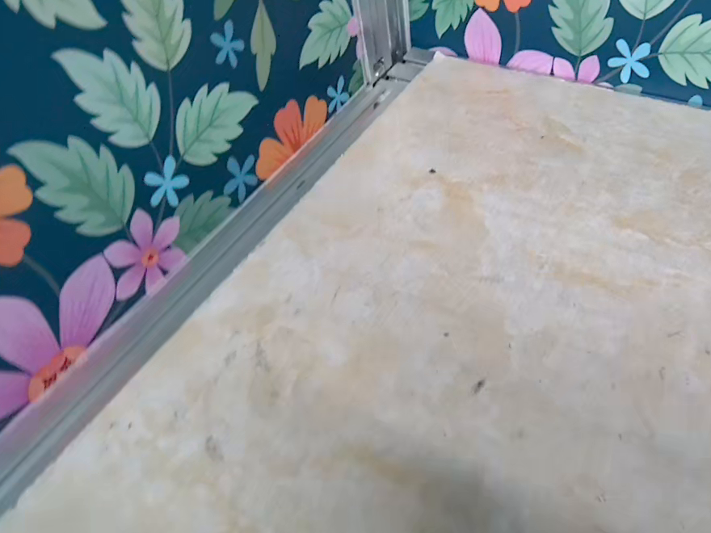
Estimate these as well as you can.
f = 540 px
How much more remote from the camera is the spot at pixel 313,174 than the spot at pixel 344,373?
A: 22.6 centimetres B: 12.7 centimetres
B: 12.7 centimetres
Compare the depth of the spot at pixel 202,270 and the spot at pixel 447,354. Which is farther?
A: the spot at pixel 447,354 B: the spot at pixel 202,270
B: the spot at pixel 202,270
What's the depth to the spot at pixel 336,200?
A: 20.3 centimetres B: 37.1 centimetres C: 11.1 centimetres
B: 37.1 centimetres
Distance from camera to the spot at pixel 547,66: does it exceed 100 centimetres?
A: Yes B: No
B: No
